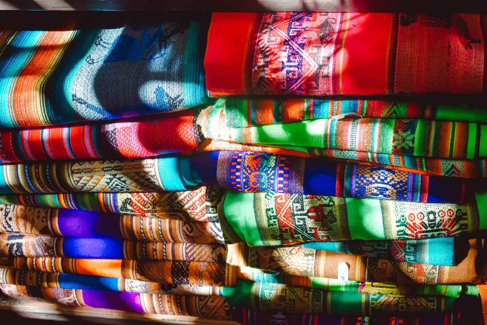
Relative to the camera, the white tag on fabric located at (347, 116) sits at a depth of 34.3 inches.
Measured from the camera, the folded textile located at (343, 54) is 31.6 inches away.
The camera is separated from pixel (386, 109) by 33.4 inches.
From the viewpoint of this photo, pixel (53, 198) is 43.4 inches away.
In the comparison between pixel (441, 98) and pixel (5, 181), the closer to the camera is pixel (441, 98).
